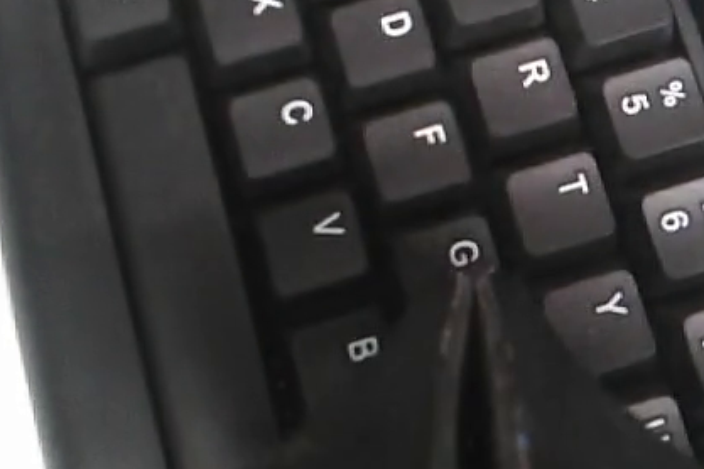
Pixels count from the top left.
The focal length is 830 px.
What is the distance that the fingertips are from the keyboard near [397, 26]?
0.055m
